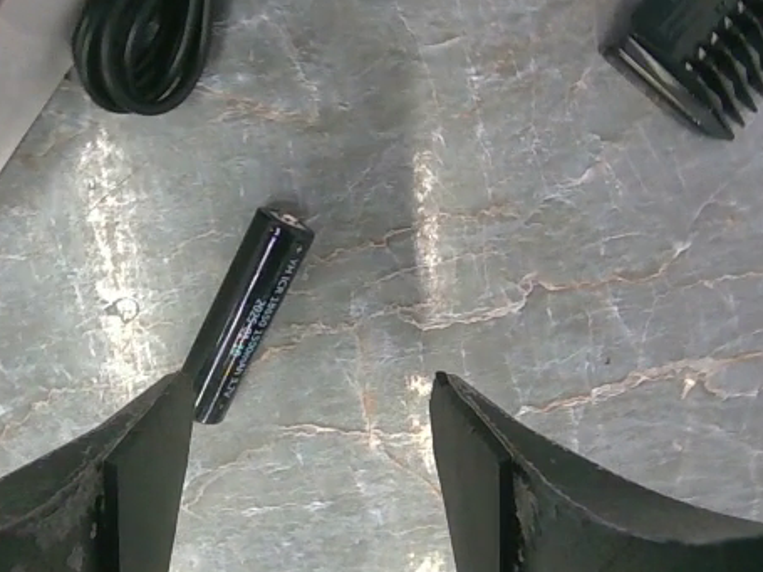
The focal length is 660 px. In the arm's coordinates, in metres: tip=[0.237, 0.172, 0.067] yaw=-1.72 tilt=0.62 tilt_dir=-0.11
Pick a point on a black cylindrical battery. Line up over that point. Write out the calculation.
Black cylindrical battery: pixel (269, 257)
Where the gripper would land: (318, 317)
Gap right in the picture ≈ -0.014 m
Gap up in the picture ≈ 0.023 m
Picture right, in the arm's axes = (cos(yaw), sin(yaw)) = (cos(-1.72), sin(-1.72)) = (-0.149, -0.989)
Picture up, in the arm's axes = (-sin(yaw), cos(yaw)) = (0.989, -0.149)
Move = gap right * picture right + gap up * picture up = -0.014 * (-0.149, -0.989) + 0.023 * (0.989, -0.149) = (0.025, 0.010) m
Target = tip + move = (0.237, 0.172) + (0.025, 0.010) = (0.262, 0.182) m
Length of the move = sqrt(0.025^2 + 0.010^2) = 0.027 m
Lined up before the move (within 0.02 m)? 0.027 >= 0.02, so no
